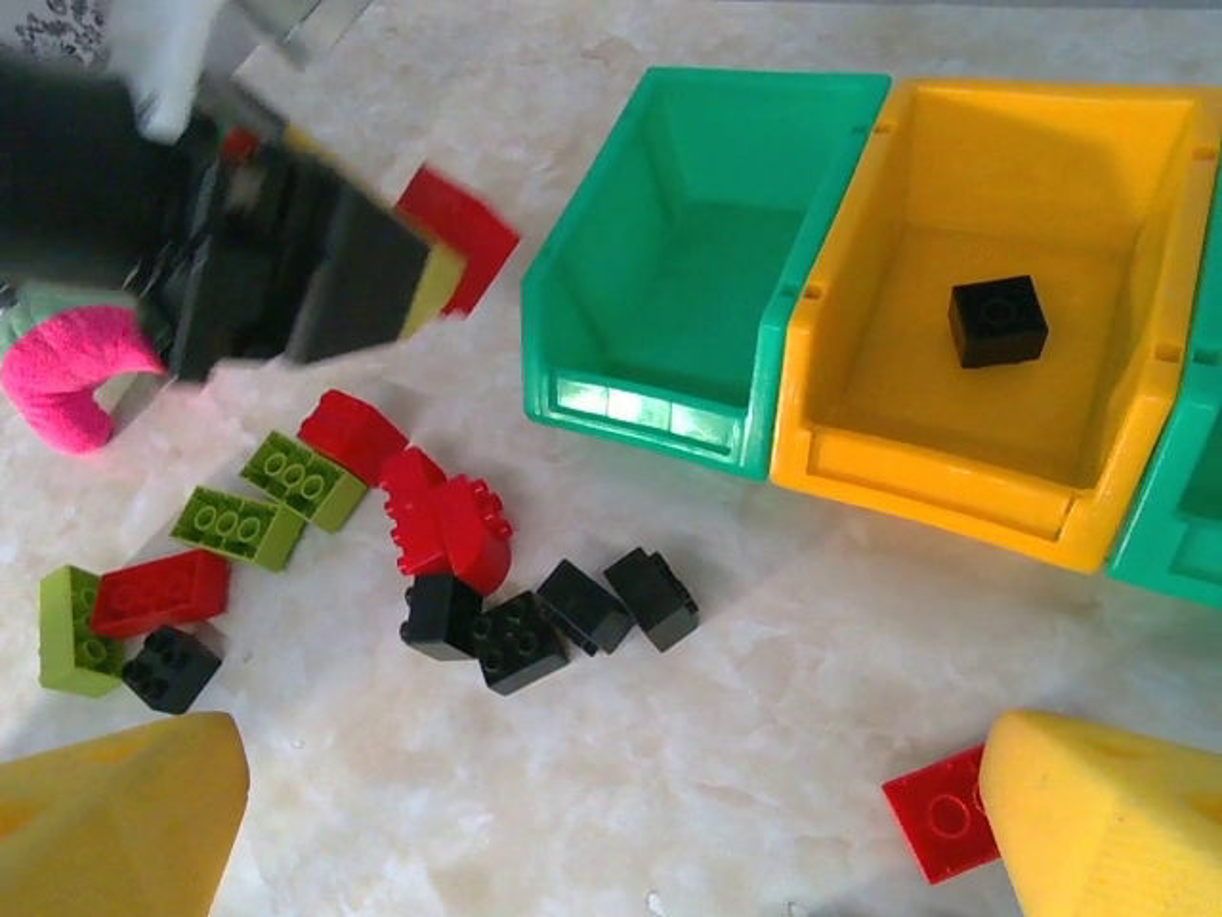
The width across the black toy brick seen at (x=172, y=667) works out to 4 cm.
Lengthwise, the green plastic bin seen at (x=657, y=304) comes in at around 18 cm.
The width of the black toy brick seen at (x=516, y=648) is 3 cm.
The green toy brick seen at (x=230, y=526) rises 2 cm from the tabletop.
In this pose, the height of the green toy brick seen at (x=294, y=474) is 2 cm.
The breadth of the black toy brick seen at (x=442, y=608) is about 3 cm.
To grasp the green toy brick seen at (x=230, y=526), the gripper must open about 3 cm.
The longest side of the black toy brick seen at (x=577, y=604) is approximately 4 cm.
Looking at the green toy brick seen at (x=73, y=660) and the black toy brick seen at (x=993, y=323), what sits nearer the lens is the black toy brick.
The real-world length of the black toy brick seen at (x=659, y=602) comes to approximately 4 cm.
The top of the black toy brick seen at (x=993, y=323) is 3 cm above the tabletop.
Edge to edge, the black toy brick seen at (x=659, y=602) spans 2 cm.
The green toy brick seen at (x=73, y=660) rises 3 cm from the tabletop.
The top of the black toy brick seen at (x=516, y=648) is 2 cm above the tabletop.
